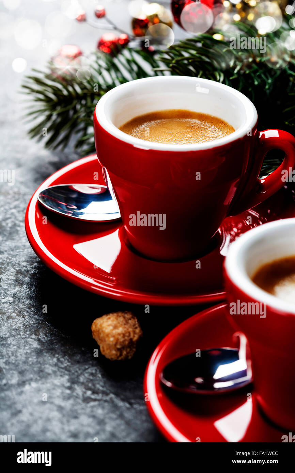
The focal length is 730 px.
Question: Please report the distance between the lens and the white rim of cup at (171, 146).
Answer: Maybe 11 in.

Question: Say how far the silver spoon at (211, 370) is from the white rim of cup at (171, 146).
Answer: They're about 3 in apart.

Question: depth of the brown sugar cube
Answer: Estimated at 11 in.

